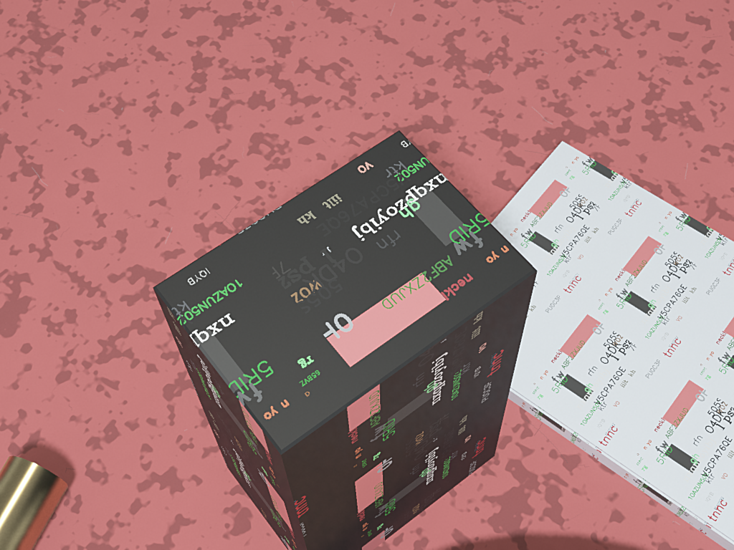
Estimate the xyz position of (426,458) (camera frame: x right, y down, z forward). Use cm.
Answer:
(2.1, 6.6, 38.6)

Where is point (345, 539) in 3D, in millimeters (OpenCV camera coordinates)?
(-8, 98, 396)

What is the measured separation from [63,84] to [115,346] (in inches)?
6.22

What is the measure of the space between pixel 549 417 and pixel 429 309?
0.164 meters

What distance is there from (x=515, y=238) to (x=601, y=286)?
0.147ft

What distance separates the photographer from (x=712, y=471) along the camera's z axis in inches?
17.24

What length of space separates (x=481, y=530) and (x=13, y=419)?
207mm

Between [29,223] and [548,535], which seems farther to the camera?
[29,223]

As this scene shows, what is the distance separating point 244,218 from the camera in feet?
1.690

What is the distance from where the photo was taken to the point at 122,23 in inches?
22.77

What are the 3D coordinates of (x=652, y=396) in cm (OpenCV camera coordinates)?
(12.1, 5.2, 45.5)

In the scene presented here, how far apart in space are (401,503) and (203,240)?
17.0 centimetres

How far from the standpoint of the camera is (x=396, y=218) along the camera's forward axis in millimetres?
323

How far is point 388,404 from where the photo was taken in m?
0.316

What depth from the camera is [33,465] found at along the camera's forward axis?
429 mm

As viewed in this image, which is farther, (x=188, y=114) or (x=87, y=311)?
(x=188, y=114)

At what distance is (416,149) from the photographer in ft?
1.102

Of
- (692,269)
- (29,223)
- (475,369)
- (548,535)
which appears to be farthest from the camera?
(29,223)

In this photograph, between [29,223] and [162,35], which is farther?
[162,35]

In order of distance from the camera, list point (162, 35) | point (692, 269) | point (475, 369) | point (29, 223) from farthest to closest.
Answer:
point (162, 35), point (29, 223), point (692, 269), point (475, 369)

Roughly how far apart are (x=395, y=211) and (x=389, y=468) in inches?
3.71

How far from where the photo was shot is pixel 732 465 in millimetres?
439

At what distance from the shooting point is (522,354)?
466 millimetres
